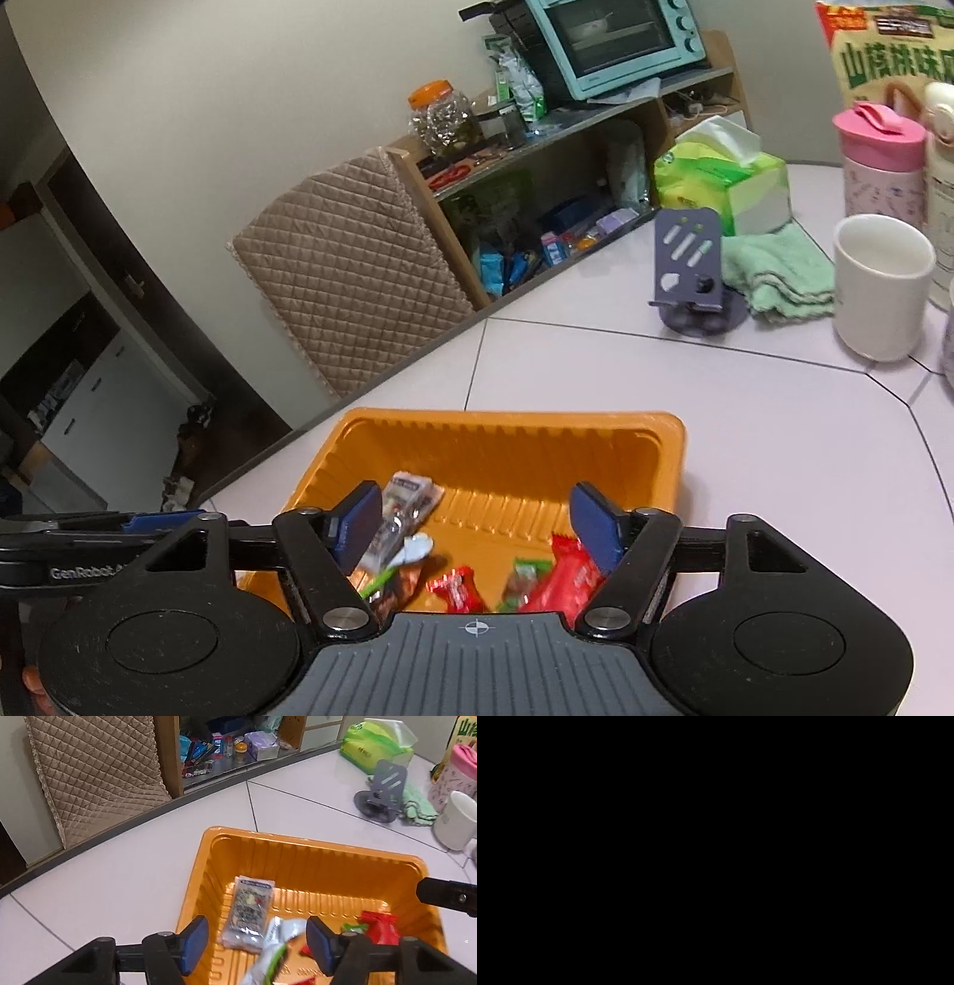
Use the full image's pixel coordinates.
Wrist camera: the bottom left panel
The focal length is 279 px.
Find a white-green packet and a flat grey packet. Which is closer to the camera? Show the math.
White-green packet: at (265, 967), depth ≈ 24.6 cm
Flat grey packet: at (250, 912), depth ≈ 29.0 cm
Compare the depths: 24.6 < 29.0
Closer: white-green packet
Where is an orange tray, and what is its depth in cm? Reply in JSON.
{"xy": [314, 856], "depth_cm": 31.2}
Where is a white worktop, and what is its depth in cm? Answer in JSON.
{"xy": [123, 878], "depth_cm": 32.7}
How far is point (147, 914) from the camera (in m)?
0.301
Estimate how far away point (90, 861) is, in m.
0.336
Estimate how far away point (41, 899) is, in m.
0.286
